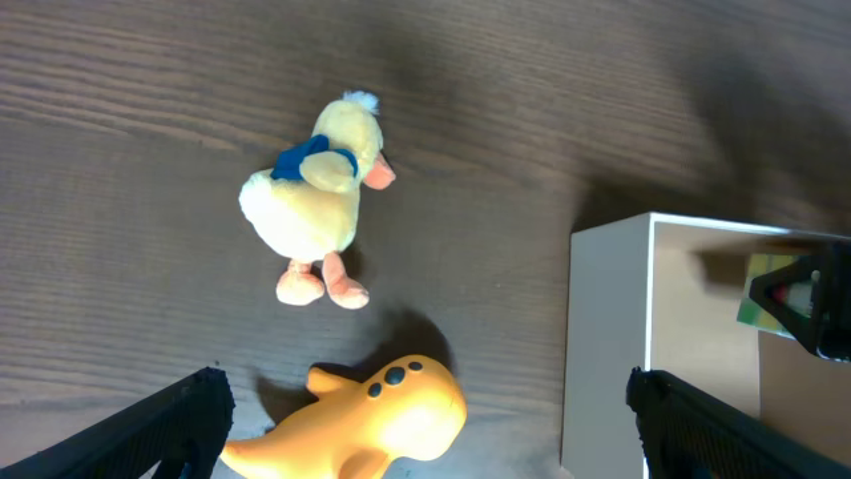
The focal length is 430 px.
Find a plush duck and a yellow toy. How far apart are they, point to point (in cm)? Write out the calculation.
Plush duck: at (299, 197), depth ≈ 26.6 cm
Yellow toy: at (382, 419), depth ≈ 26.1 cm
Difference in the image plane ≈ 14.4 cm
Depth difference = 26.6 − 26.1 = 0.5 cm
Distance = √(difference in the image plane² + depth difference²) = √(14.4² + 0.5²) = 14.4 cm
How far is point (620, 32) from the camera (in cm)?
39.5
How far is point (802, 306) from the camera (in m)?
0.269
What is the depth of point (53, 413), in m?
0.283
